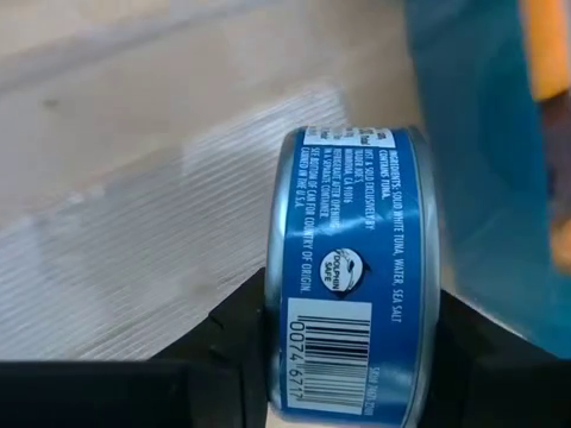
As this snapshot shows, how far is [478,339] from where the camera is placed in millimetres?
65

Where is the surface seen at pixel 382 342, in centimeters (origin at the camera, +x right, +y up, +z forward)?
(1.8, -2.4, 7.1)

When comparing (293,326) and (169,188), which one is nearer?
(293,326)

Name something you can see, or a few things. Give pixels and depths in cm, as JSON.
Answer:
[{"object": "blue-labelled tuna can", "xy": [355, 239], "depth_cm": 7.3}]

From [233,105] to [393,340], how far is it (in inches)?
5.66

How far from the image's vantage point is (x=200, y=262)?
0.186 meters

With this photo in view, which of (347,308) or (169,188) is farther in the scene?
(169,188)

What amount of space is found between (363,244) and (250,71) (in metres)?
0.140

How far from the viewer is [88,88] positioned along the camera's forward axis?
16.0cm

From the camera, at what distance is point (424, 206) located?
7.5 centimetres

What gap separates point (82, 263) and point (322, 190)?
13.4 centimetres

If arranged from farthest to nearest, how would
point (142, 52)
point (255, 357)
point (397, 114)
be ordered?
point (397, 114) > point (142, 52) > point (255, 357)

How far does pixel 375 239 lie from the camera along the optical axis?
72 millimetres

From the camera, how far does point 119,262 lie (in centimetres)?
17.3

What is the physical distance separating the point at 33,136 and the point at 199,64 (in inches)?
2.97

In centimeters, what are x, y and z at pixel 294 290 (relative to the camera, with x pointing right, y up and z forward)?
(0.2, -1.4, 7.2)

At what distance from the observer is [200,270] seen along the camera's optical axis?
18.7cm

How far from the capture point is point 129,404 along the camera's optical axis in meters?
0.037
